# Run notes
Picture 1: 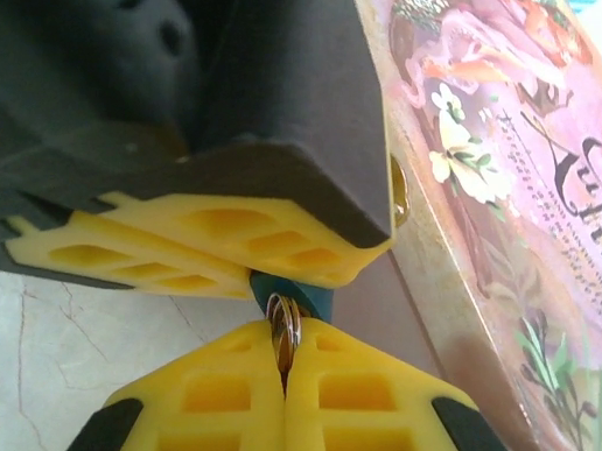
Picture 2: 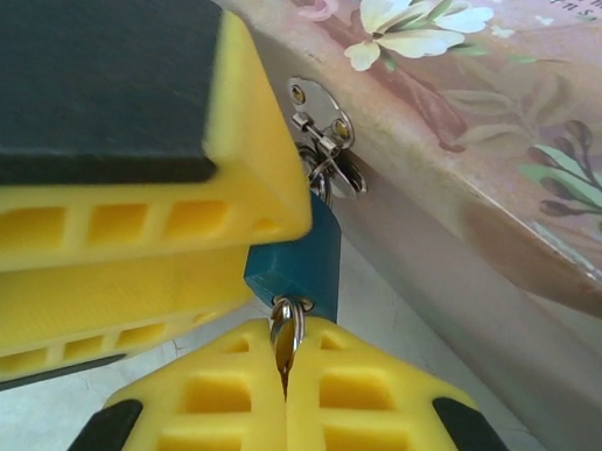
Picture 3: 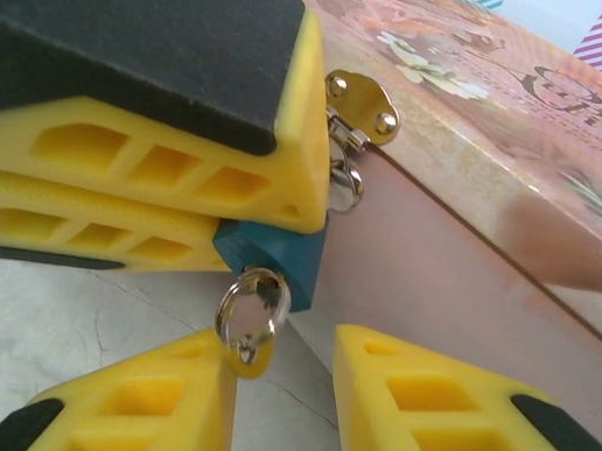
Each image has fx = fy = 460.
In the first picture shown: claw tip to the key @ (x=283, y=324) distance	0.5 in.
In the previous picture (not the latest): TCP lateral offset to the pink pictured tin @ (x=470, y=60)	Right: 1.4 in.
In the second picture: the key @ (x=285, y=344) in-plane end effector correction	Left: 0.0 in and up: 0.4 in.
